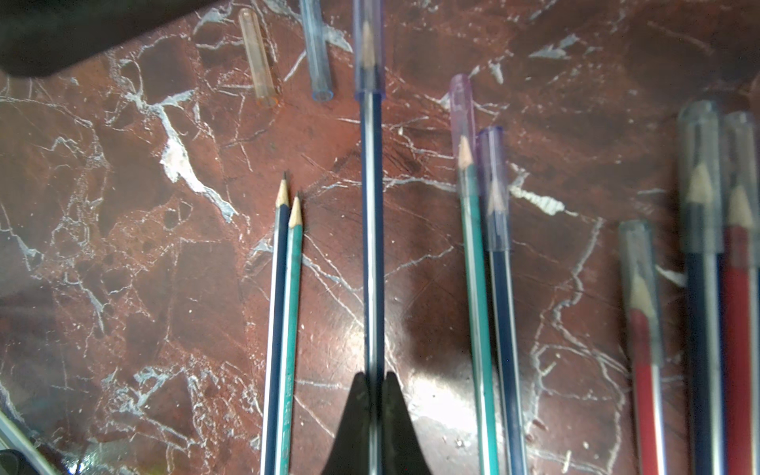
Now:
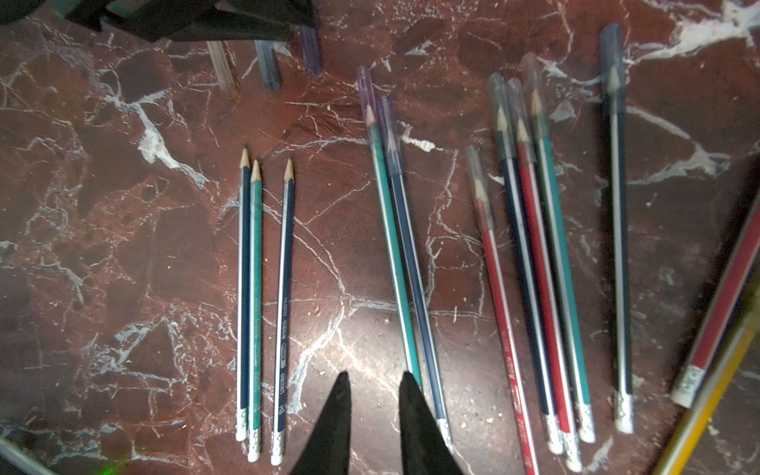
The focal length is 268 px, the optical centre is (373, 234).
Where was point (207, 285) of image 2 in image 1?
[231, 343]
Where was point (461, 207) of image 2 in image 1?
[598, 309]
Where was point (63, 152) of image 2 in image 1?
[84, 157]
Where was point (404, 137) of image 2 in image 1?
[514, 187]
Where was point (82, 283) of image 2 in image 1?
[103, 309]
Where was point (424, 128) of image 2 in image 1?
[550, 178]
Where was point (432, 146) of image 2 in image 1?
[560, 207]
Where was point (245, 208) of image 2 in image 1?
[280, 259]
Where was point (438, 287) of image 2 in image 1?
[544, 418]
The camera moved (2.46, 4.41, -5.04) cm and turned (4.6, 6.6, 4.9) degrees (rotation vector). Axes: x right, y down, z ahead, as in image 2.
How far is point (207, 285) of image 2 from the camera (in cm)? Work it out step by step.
In image 1: (231, 343)
Lens distortion: small
Without the rotation = (231, 343) rotated by (-4.6, -6.6, -4.9) degrees = (194, 393)
Disparity in y = 393 - 285 = 108 px
Pixels from centre = 393 - 234 = 159 px
Depth = (focal length × move down - pixels from centre × move ahead) / disparity = (268 × 4.41 - 159 × (-5.04)) / 108 = (1181.88 - (-801.36)) / 108 = 1983.24 / 108 = 18.4 cm
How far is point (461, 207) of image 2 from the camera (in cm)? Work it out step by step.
In image 1: (598, 309)
Lens distortion: small
Without the rotation = (598, 309) rotated by (-4.6, -6.6, -4.9) degrees = (560, 308)
Disparity in y = 308 - 207 = 101 px
Pixels from centre = 308 - 234 = 74 px
Depth = (focal length × move down - pixels from centre × move ahead) / disparity = (268 × 4.41 - 74 × (-5.04)) / 101 = (1181.88 - (-372.96)) / 101 = 1554.84 / 101 = 15.4 cm
